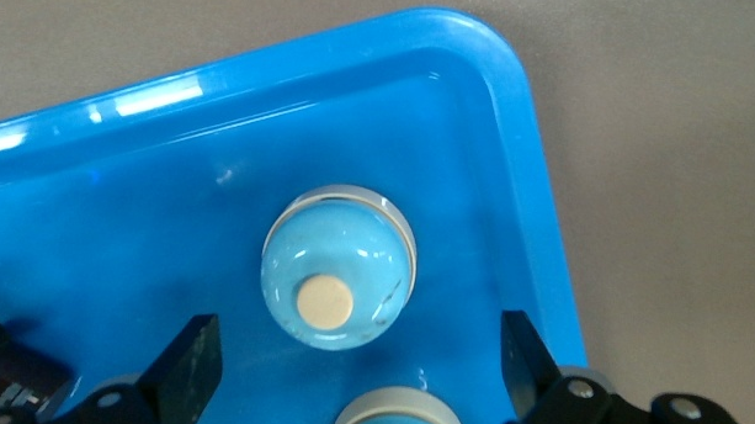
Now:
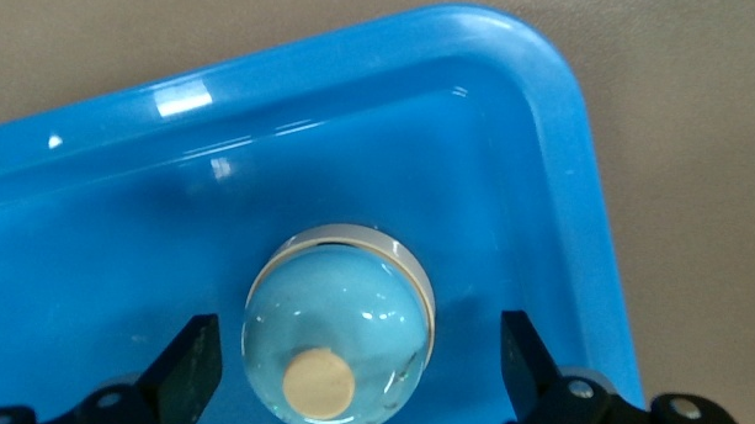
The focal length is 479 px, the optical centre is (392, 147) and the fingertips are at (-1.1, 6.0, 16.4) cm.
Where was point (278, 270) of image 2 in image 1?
[289, 221]
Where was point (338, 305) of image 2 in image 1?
[339, 244]
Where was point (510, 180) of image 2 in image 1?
[476, 148]
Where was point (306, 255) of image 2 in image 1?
[311, 208]
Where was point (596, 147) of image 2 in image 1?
[541, 118]
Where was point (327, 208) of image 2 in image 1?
[326, 174]
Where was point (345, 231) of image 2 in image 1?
[343, 189]
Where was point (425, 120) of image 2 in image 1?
[407, 100]
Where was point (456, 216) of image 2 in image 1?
[433, 179]
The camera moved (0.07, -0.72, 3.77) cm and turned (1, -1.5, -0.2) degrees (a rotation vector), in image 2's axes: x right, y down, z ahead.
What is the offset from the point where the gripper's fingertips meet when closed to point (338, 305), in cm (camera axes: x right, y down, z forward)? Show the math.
In image 1: (339, 244)
Lens distortion: small
With the camera's turn undone = (339, 244) rotated by (-1, 1.5, 0.2) degrees = (351, 252)
Disparity in y = 252 - 305 = -53 px
Pixels from centre = 252 - 147 = 105 px
Depth = (focal length · move down - pixels from centre · move ahead) / disparity = (479 · (-0.72) - 105 · 3.77) / (-53) = (-344.88 - 395.85) / (-53) = -740.73 / (-53) = 14.0 cm
Right of the camera = (x - centre x) · depth / focal length = (338 - 392) · 14.0 / 479 = -1.6 cm
Down from the camera = (y - centre y) · depth / focal length = (305 - 147) · 14.0 / 479 = 4.6 cm
Offset = (right, down, depth) - fingertips = (-1.6, 4.6, 14.0) - (-1.1, 6.0, 16.4) = (-0.5, -1.4, -2.4) cm
Would the fingertips close on that exact spot? maybe
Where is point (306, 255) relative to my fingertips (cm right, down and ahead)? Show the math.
In image 1: (311, 208)
Lens distortion: small
With the camera's turn undone = (311, 208) rotated by (-1, 1.5, 0.2) degrees = (323, 216)
Disparity in y = 216 - 255 = -39 px
Pixels from centre = 216 - 147 = 69 px
Depth = (focal length · move down - pixels from centre · move ahead) / disparity = (479 · (-0.72) - 69 · 3.77) / (-39) = (-344.88 - 260.13) / (-39) = -605.01 / (-39) = 15.5 cm
Right of the camera = (x - centre x) · depth / focal length = (306 - 392) · 15.5 / 479 = -2.8 cm
Down from the camera = (y - centre y) · depth / focal length = (255 - 147) · 15.5 / 479 = 3.5 cm
Offset = (right, down, depth) - fingertips = (-2.8, 3.5, 15.5) - (-1.1, 6.0, 16.4) = (-1.7, -2.5, -0.9) cm
Would the fingertips close on that exact spot? no
